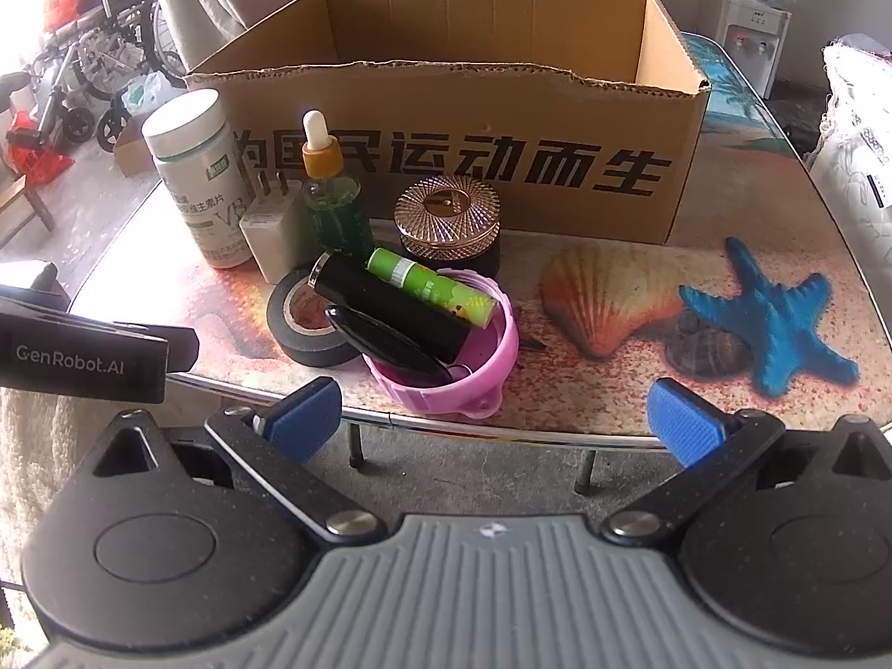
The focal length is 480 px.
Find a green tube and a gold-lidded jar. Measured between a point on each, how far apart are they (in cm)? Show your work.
Green tube: at (429, 289), depth ~ 23.2 cm
Gold-lidded jar: at (448, 225), depth ~ 24.9 cm
Difference in the image plane ~ 3.4 cm
Depth difference = 24.9 - 23.2 = 1.7 cm
Distance = sqrt(difference in the image plane**2 + depth difference**2) = sqrt(3.4**2 + 1.7**2) = 3.8 cm
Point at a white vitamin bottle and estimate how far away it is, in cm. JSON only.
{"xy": [195, 180], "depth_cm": 23.9}
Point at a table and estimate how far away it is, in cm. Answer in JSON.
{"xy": [808, 238], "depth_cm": 30.9}
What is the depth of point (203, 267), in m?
0.293
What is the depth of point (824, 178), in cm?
56.1
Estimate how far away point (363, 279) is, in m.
0.226
